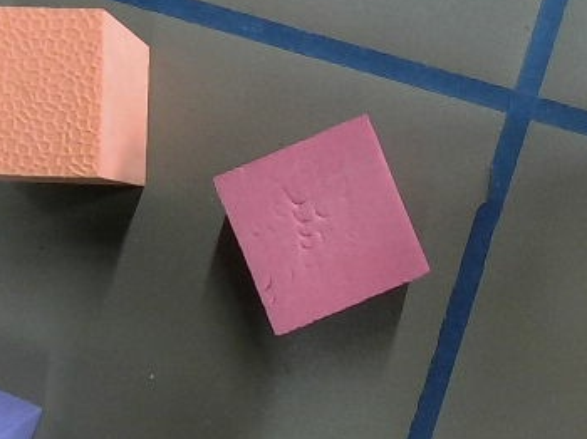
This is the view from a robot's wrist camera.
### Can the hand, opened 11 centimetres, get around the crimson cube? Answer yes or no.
yes

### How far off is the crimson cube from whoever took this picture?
That's 27.6 centimetres.

